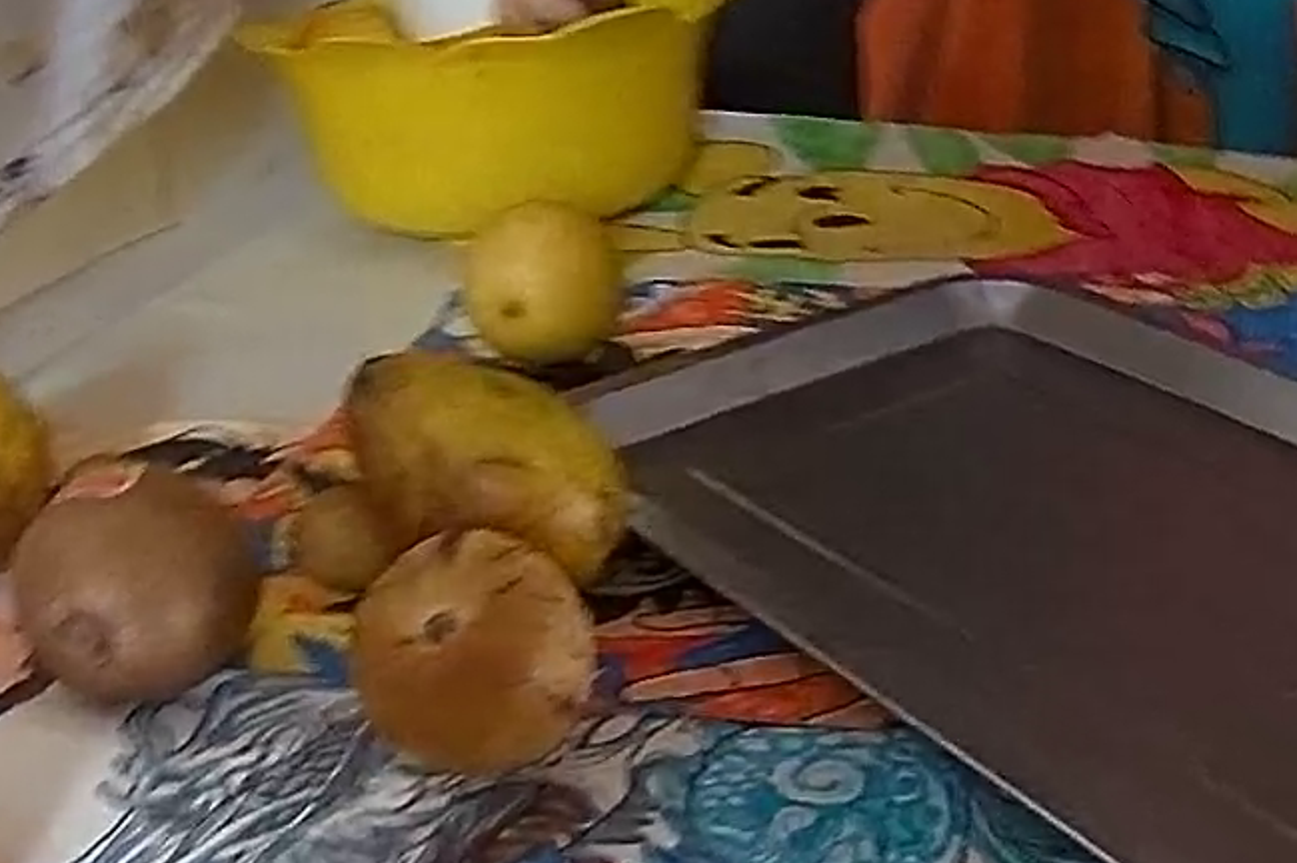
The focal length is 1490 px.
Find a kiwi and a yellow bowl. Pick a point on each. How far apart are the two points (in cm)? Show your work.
Kiwi: at (130, 566), depth ≈ 31.0 cm
Yellow bowl: at (430, 132), depth ≈ 57.4 cm
Offset across the image ≈ 18.1 cm
Depth offset = 57.4 - 31.0 = 26.4 cm
Total distance = √(offset across the image² + depth offset²) = √(18.1² + 26.4²) = 32.0 cm
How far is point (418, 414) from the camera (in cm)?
33.6
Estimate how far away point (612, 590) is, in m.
0.360
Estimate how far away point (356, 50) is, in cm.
55.7
